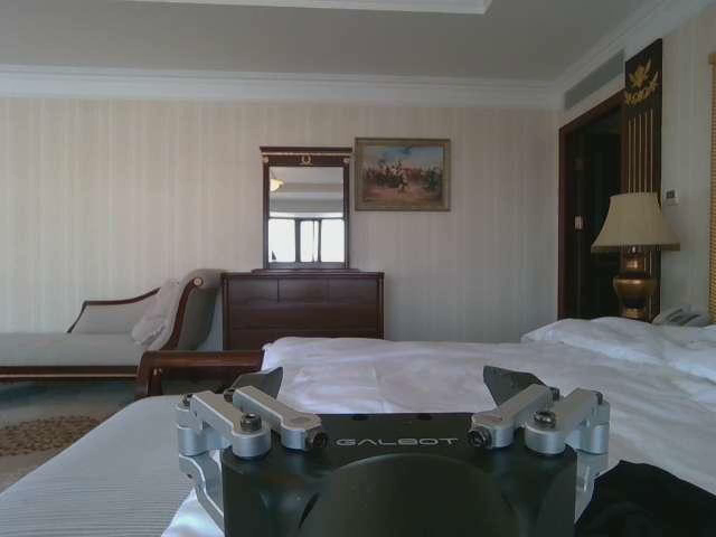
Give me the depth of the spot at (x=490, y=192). ~376.9 centimeters
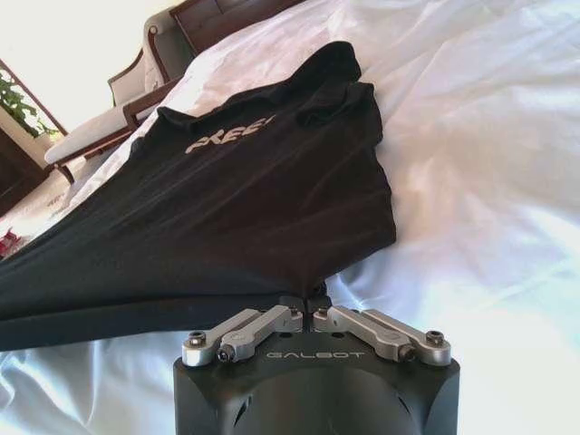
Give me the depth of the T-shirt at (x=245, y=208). ~33.7 centimeters
